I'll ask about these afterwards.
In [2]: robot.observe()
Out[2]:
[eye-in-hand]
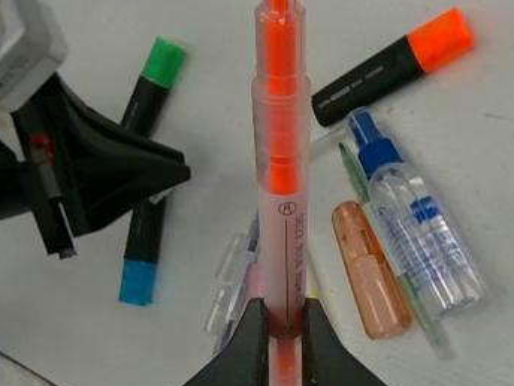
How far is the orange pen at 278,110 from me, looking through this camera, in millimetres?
100 millimetres
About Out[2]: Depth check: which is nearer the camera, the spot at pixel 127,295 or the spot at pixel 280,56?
The spot at pixel 280,56
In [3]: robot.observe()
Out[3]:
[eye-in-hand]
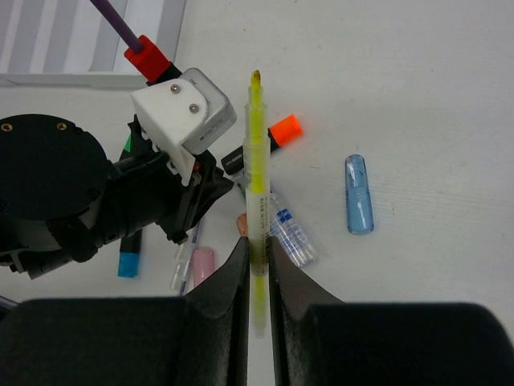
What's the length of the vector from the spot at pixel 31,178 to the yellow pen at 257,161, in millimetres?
112 millimetres
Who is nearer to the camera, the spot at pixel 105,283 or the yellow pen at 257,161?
The yellow pen at 257,161
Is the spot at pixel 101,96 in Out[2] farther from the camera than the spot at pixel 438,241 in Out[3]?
Yes
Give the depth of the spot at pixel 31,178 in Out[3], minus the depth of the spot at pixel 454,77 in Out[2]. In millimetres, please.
-198 millimetres
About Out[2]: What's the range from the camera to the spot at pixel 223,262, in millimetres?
411 millimetres
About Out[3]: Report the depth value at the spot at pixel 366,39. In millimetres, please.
362 millimetres
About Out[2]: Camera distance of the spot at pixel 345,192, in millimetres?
371 millimetres
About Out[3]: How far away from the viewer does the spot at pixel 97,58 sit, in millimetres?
449 millimetres
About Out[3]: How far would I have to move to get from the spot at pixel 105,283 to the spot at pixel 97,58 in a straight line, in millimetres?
320 millimetres
